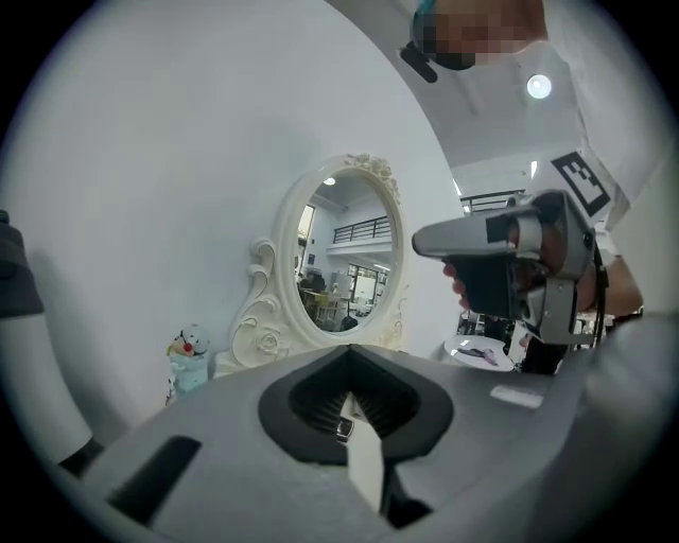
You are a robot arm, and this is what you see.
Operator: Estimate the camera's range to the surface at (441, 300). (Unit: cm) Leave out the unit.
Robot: 103.5
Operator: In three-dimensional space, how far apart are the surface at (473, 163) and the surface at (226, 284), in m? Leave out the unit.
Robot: 5.478
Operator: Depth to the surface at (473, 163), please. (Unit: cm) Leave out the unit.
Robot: 311.3
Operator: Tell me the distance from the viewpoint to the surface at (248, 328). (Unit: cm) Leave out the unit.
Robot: 32.9
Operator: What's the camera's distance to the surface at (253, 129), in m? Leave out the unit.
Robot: 0.316
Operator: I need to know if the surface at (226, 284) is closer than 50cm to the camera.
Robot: yes
